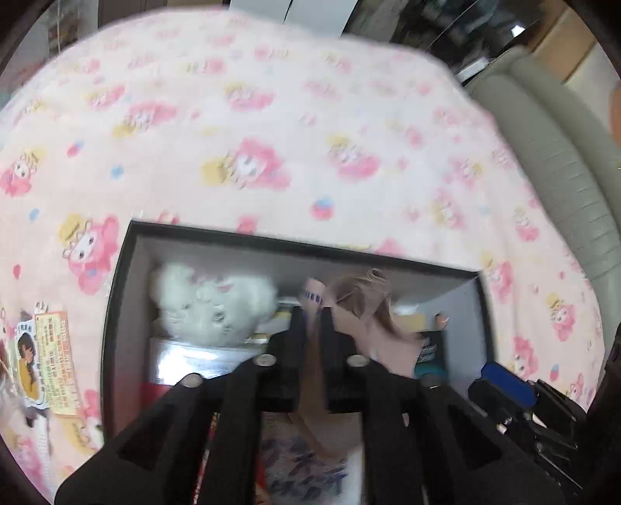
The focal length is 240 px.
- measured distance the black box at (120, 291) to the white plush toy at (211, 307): 69 millimetres
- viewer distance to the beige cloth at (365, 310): 165 millimetres
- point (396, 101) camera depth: 502 millimetres
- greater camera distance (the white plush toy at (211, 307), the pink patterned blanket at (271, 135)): The pink patterned blanket
